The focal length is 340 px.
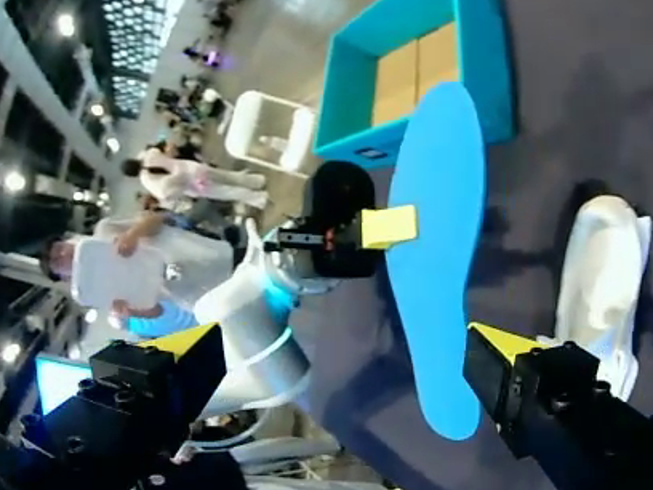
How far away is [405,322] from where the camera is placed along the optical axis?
0.238 metres

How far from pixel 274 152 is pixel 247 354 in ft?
6.377

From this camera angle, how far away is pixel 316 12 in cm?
310.4

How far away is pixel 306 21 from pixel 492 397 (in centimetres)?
413.3

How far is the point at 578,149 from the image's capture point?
1.104ft

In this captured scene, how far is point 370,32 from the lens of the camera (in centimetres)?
62.7

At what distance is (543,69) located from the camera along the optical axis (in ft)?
1.228

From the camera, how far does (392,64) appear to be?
68.3cm

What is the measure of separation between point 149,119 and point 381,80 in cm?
716.8

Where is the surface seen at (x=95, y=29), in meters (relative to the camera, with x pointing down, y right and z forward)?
(-4.400, -5.152, 4.876)

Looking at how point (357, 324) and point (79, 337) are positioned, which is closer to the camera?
point (357, 324)

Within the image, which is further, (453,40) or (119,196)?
(119,196)

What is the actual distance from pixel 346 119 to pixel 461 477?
73.5cm

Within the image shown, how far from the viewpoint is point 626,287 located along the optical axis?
0.223 meters

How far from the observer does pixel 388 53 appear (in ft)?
2.283

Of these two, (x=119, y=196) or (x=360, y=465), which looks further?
(x=119, y=196)

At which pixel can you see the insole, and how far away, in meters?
[439, 245], 0.194 meters

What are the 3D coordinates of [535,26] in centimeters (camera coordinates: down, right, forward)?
(-34.2, 33.4, 37.7)
